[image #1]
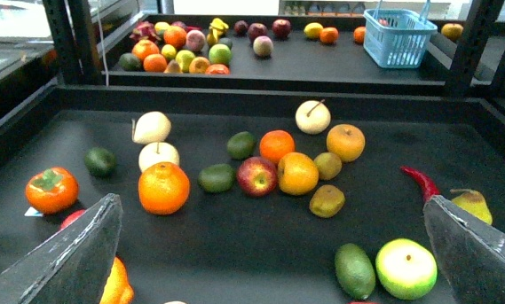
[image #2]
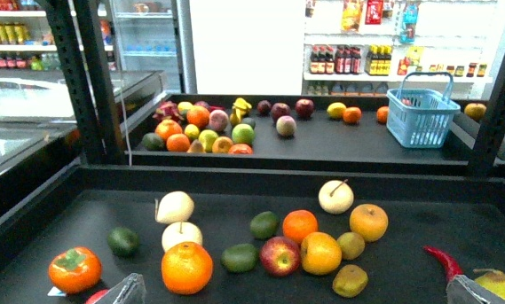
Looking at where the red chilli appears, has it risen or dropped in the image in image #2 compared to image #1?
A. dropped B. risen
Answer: A
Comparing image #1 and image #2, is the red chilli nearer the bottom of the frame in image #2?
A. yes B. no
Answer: A
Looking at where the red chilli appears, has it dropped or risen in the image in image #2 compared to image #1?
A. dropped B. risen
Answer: A
